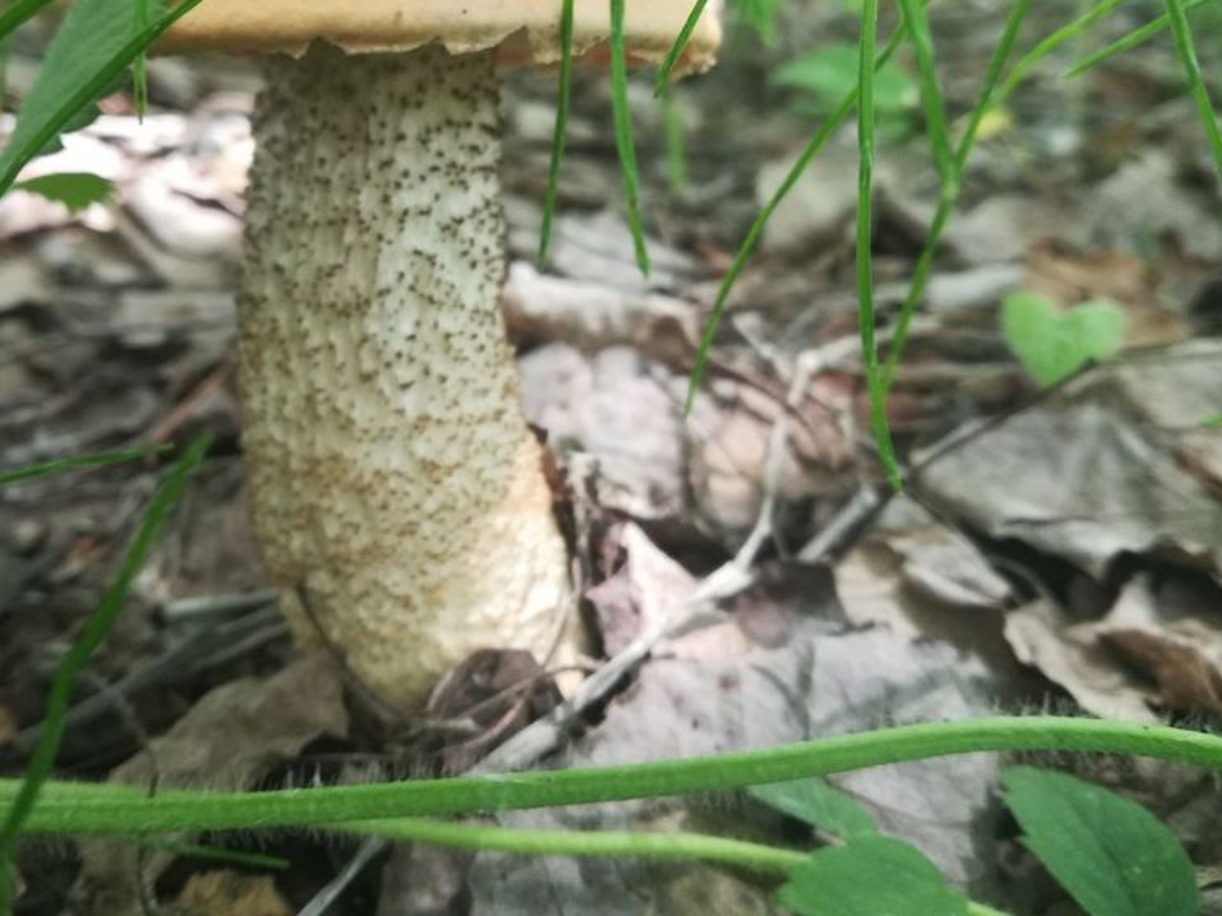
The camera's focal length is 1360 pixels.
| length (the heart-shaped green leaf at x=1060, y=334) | 2.4 centimetres. |
